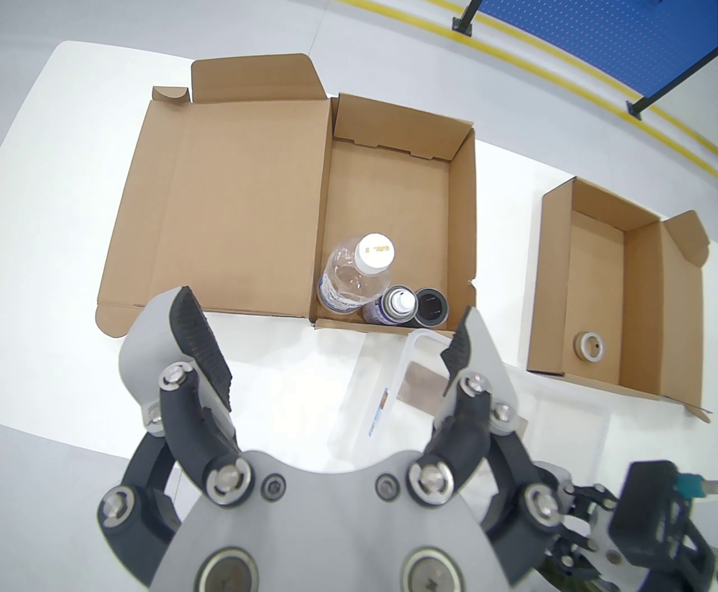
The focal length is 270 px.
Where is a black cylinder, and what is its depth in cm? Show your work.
Location: (429, 309)
Edge pixels: (426, 327), (435, 289)
Apparent span = sqrt((435 - 426)^2 + (327 - 289)^2) = 39 px
True span ≈ 5.0 cm
Distance from the camera = focal length * true span / apparent span = 270 * 5.0 / 39 = 34.6 cm
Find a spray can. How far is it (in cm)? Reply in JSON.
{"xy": [393, 306], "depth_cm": 29.5}
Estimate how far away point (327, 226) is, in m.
0.404
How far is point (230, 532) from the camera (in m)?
0.049
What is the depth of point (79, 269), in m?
0.347
